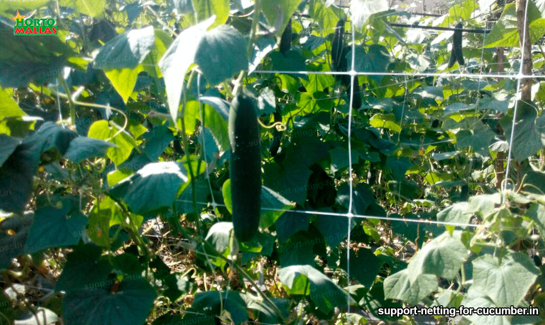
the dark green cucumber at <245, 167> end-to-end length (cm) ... 24
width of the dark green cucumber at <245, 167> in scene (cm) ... 5
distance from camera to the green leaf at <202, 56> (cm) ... 99
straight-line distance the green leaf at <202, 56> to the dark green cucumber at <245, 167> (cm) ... 22
